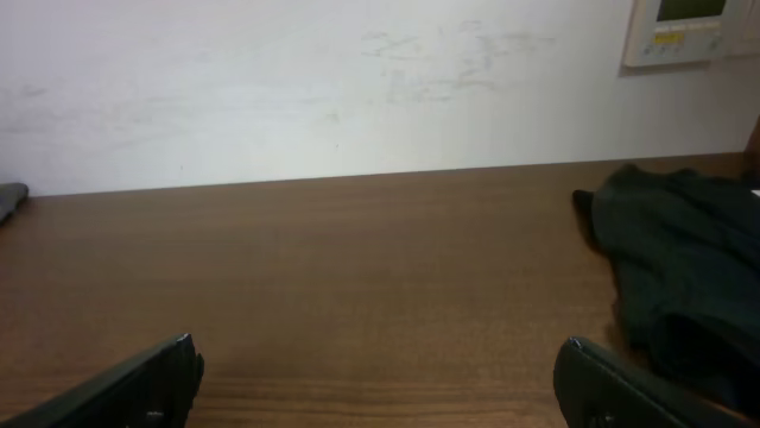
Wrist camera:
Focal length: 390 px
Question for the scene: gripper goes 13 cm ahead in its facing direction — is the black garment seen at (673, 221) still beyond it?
Yes

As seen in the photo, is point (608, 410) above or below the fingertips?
Below

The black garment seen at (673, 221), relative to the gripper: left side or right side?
Right

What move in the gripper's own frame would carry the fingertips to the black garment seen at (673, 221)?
Right: 31.3 cm, then down: 10.5 cm, then forward: 29.5 cm

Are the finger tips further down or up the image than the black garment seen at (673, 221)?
Down

